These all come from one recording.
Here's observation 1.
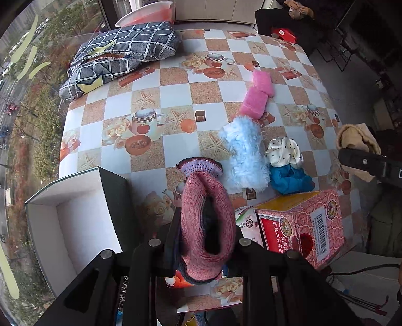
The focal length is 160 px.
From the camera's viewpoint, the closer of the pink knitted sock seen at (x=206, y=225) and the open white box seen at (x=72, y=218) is the pink knitted sock.
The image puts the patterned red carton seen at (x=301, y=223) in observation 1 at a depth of 5.0 inches.
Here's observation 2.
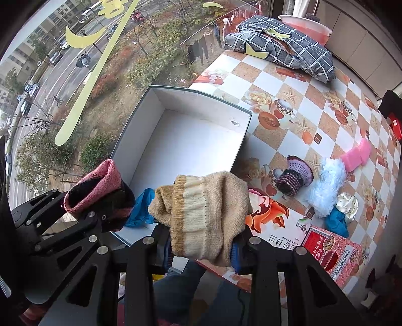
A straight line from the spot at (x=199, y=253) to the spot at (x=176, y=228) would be 0.8 inches long.
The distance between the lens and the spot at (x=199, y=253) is 3.1 inches.
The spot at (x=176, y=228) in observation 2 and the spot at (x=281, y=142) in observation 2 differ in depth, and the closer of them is the spot at (x=176, y=228) in observation 2.
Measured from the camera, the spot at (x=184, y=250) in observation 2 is 3.1 inches away.
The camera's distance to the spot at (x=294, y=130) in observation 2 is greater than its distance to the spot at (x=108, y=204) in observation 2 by 7.1 inches.
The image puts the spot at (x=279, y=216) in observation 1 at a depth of 6.1 inches.
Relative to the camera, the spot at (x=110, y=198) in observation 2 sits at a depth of 5.0 inches.
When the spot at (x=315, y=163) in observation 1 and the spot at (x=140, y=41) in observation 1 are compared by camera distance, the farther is the spot at (x=315, y=163) in observation 1.
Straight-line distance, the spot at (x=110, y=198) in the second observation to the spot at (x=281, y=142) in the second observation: 12.9 inches.
